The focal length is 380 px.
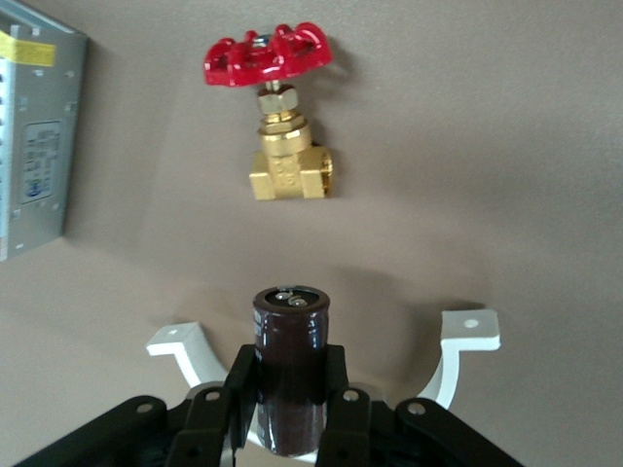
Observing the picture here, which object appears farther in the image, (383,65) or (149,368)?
(149,368)

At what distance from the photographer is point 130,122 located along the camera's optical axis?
0.206 metres

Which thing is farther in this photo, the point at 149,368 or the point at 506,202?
the point at 149,368

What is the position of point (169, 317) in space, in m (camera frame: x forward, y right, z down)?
(0.251, -0.097, 0.053)

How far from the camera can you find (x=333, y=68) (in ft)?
0.558

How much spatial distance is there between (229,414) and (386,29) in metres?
0.159

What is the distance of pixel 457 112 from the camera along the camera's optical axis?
163mm

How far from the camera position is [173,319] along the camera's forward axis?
251 millimetres

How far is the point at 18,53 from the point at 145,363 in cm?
20.4

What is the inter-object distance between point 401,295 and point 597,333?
0.095 m

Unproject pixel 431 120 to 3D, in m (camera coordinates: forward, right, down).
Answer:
(0.167, 0.052, -0.052)

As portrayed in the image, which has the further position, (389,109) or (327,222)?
(327,222)

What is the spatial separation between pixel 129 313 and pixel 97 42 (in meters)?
0.168

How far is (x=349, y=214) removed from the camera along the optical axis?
0.193m

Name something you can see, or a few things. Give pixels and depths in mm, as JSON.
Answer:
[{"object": "dark brown cylindrical capacitor", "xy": [290, 375], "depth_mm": 142}, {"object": "red handwheel", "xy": [255, 64], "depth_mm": 135}, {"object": "white curved plastic bracket", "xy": [454, 360], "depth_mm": 179}]

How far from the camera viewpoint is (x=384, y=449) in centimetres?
10.7

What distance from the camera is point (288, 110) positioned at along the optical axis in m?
0.160

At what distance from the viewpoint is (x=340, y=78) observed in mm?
171
